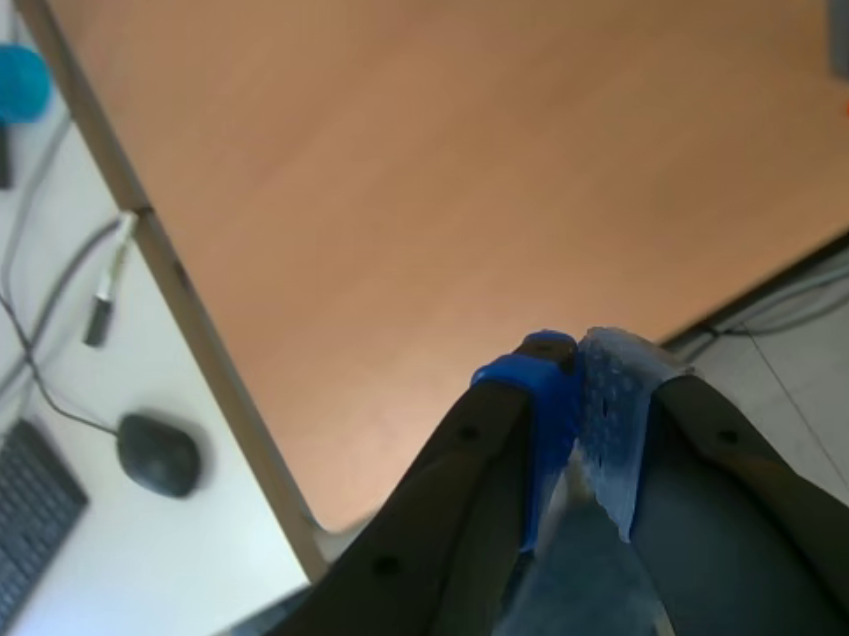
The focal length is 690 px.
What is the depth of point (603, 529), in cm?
100.1
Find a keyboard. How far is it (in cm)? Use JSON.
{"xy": [27, 505], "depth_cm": 68.3}
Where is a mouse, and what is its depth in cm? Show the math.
Position in the image: (160, 459)
Edge pixels: (144, 487), (169, 426)
Size in the image = √((169 − 144)² + (487 − 426)²) = 66 px
Actual size ≈ 5.4 cm
Depth = focal length × actual size / size in the image = 690 × 5.4 / 66 = 56.5 cm
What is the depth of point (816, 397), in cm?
108.1
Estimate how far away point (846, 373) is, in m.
1.061
